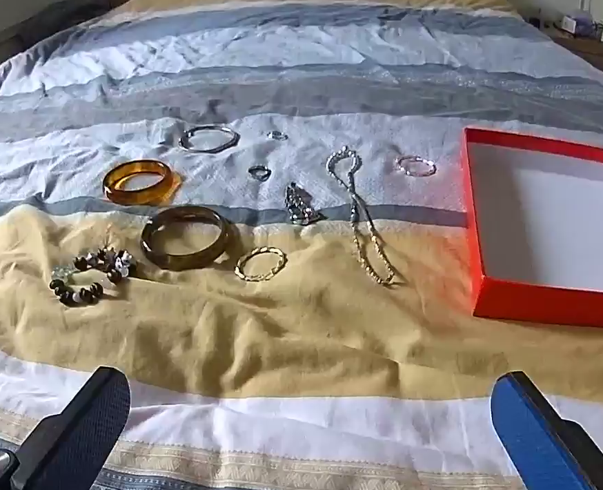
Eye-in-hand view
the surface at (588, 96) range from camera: 57.6 centimeters
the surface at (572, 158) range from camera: 36.8 centimeters
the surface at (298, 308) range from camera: 28.2 centimeters
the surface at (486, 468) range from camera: 18.3 centimeters
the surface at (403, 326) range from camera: 26.2 centimeters
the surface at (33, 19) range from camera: 159.3 centimeters
